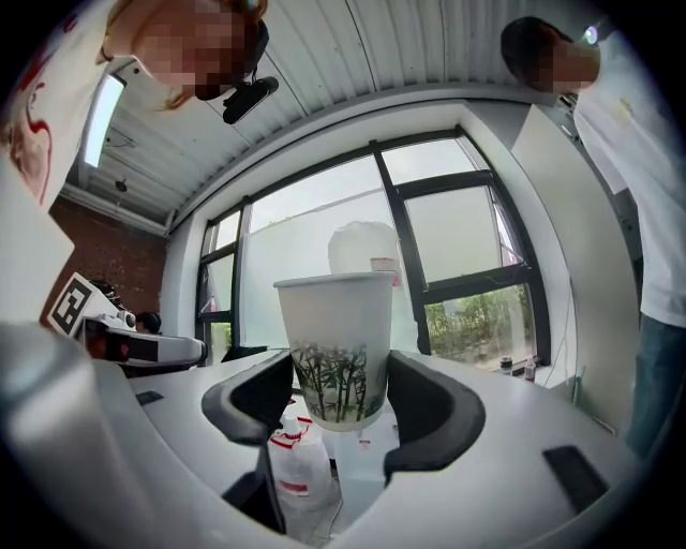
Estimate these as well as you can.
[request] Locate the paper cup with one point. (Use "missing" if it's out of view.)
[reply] (x=334, y=350)
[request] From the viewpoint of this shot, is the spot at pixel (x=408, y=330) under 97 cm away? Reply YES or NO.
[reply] YES
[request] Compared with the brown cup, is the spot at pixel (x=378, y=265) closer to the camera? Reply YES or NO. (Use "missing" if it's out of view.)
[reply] missing
